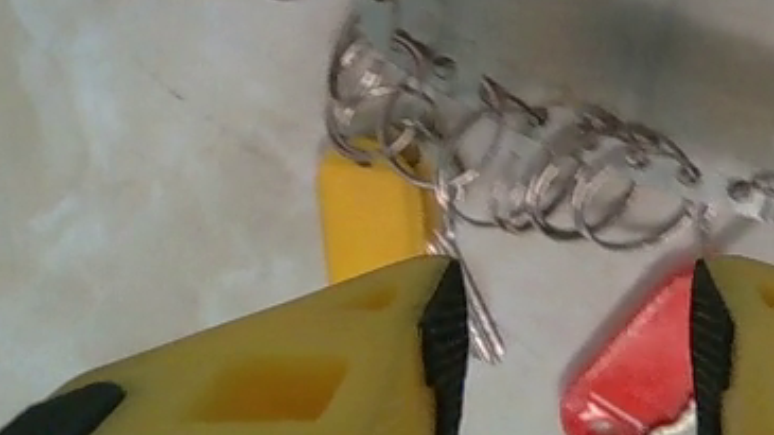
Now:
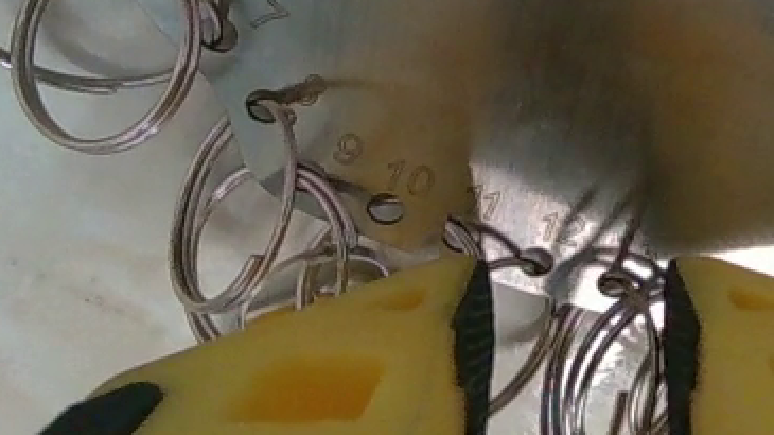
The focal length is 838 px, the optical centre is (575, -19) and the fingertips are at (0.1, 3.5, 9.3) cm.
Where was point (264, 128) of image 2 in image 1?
[379, 5]
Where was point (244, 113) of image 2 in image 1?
out of view
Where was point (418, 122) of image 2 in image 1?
[472, 10]
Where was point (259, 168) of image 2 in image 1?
[373, 32]
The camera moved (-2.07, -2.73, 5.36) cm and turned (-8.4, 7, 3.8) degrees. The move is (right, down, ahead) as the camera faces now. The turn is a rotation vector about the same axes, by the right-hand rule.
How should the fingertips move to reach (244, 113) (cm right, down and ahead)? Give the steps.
In image 1: out of view, so can't triangulate
Estimated depth ≈ 9.7 cm
Right of the camera = (x - centre x) × depth / focal length = (244 - 575) × 9.7 / 838 = -3.8 cm
Down from the camera = (y - centre y) × depth / focal length = (113 - (-19)) × 9.7 / 838 = 1.5 cm
Offset = (right, down, depth) - fingertips = (-3.8, 1.5, 9.7) - (0.1, 3.5, 9.3) = (-3.9, -2.0, 0.4) cm
Is that point where the fingertips would close? maybe
